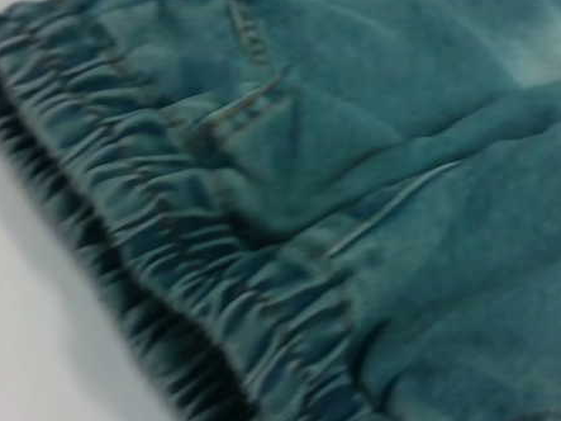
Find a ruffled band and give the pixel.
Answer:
(186, 285)

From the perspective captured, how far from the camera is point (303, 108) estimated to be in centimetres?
26.4

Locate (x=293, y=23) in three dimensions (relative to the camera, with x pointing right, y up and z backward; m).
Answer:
(0.005, 0.075, -0.311)

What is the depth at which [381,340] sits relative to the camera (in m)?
0.234

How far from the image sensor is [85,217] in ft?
0.733

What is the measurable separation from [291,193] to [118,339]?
0.230 feet

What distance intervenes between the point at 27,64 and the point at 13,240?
52mm

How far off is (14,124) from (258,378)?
0.352ft

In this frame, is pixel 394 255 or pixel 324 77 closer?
pixel 394 255

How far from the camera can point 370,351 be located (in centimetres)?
23.0

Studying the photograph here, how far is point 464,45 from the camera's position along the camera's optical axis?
0.369m

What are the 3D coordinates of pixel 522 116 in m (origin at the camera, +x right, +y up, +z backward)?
(0.103, 0.040, -0.329)

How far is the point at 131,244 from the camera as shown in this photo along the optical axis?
0.699 feet

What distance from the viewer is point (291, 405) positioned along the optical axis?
204 millimetres

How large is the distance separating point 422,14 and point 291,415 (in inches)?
9.04

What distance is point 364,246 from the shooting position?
0.240 m

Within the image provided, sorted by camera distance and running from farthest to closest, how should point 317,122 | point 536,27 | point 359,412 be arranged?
point 536,27 → point 317,122 → point 359,412
